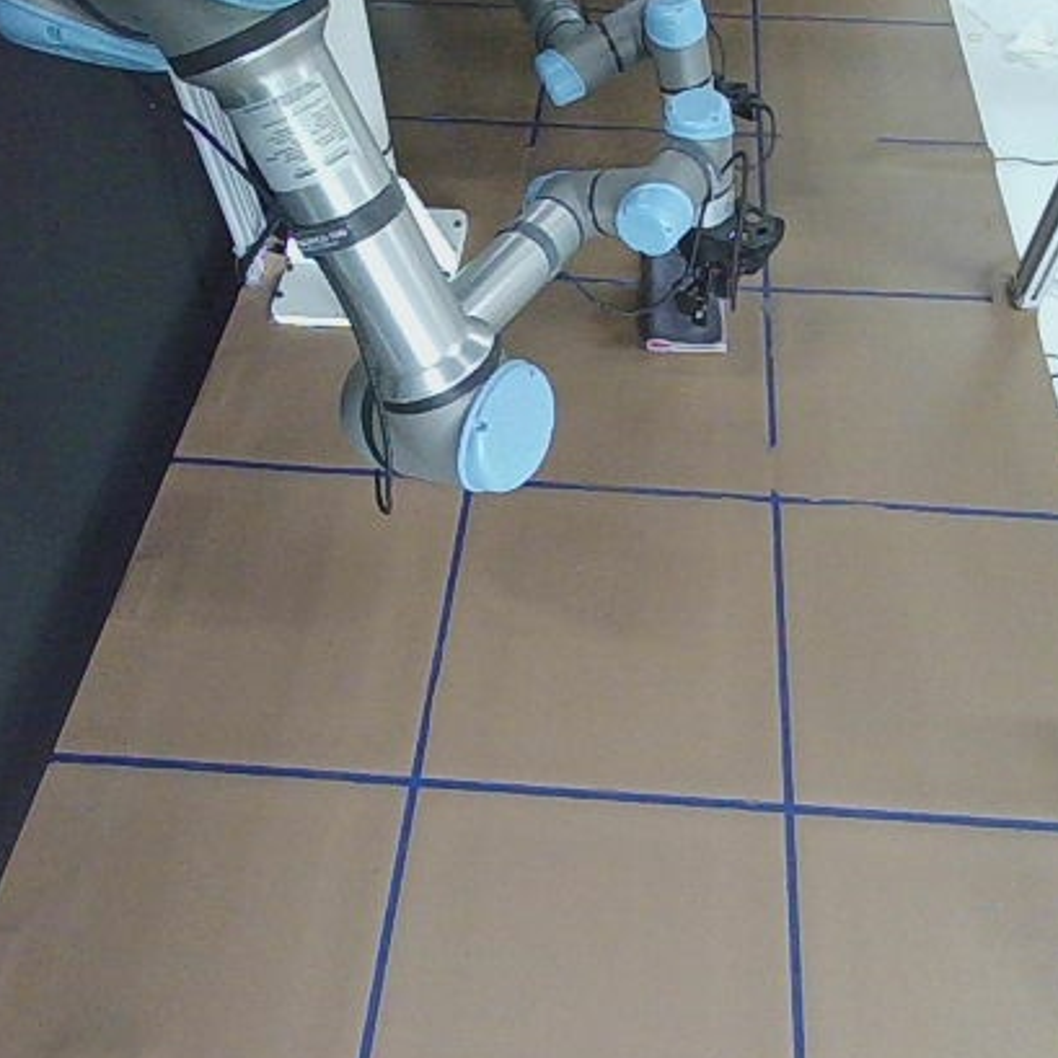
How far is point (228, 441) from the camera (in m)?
1.285
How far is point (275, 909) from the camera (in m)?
0.949
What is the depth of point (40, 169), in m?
1.066
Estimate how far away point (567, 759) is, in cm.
103.5
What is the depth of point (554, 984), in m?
0.911
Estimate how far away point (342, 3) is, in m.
1.107
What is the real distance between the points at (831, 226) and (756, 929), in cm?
109.6
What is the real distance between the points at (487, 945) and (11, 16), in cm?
85.5
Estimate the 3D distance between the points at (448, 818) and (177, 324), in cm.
91.7
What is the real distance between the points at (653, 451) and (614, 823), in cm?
49.9
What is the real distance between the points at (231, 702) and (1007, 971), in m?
0.850
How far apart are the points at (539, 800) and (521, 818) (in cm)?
2.6
